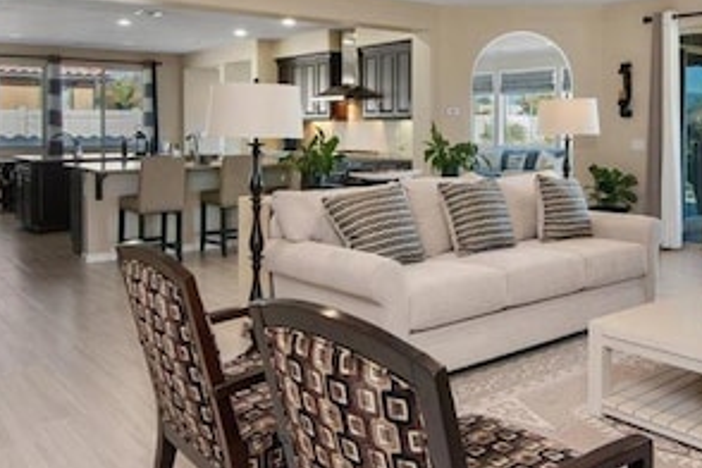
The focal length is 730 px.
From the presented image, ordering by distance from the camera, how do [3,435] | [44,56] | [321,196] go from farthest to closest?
1. [44,56]
2. [321,196]
3. [3,435]

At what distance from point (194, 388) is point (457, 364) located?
1.84 metres

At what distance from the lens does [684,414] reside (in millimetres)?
2944

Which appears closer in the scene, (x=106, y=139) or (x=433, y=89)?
(x=433, y=89)

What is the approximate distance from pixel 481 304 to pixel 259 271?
3.88 feet

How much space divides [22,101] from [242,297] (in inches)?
380

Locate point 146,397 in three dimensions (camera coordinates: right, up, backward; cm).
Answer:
(-94, -76, -375)

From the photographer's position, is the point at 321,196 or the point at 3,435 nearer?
the point at 3,435

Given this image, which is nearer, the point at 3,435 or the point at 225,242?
the point at 3,435

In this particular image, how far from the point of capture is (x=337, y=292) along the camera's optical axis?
12.6 feet

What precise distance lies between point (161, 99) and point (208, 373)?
12.1 m

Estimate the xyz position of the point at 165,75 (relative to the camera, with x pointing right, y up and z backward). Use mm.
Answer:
(-3196, 2852, -13484)

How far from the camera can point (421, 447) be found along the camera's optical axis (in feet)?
4.12

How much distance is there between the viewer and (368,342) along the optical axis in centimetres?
125

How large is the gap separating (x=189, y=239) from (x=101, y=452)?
17.5ft

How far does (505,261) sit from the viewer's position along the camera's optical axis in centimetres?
403

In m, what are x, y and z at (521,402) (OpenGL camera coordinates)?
(0.80, -0.78, -3.37)

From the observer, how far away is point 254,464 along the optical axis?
7.04 feet

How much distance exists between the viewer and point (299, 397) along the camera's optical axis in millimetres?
1520

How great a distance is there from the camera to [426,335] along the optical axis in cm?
361

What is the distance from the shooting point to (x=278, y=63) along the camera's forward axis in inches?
449

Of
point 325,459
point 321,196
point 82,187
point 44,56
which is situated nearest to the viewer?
point 325,459

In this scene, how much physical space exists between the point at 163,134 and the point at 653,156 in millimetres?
9065
